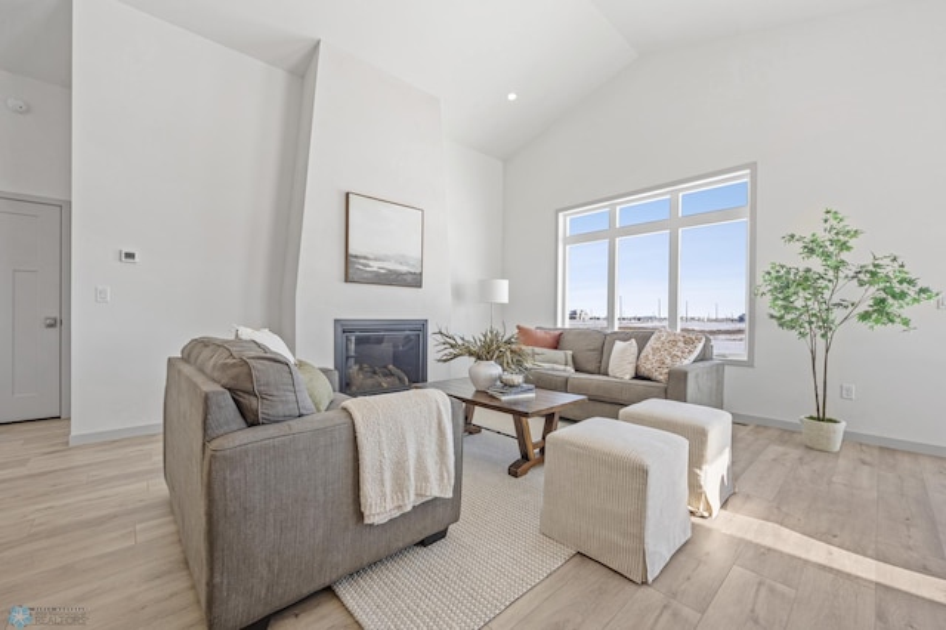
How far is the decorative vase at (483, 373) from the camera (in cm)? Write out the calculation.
Edge pixels: (468, 372), (502, 372)
True span: about 23.5 cm
Span in the image = 502 - 468 = 34 px
Focal length: about 400 px
Distance = focal length * true span / span in the image = 400 * 23.5 / 34 = 276.5 cm
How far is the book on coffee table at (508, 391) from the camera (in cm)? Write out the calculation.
Edge pixels: (486, 392), (535, 392)
True span: about 32.6 cm
Span in the image = 535 - 486 = 49 px
Distance = focal length * true span / span in the image = 400 * 32.6 / 49 = 266.1 cm
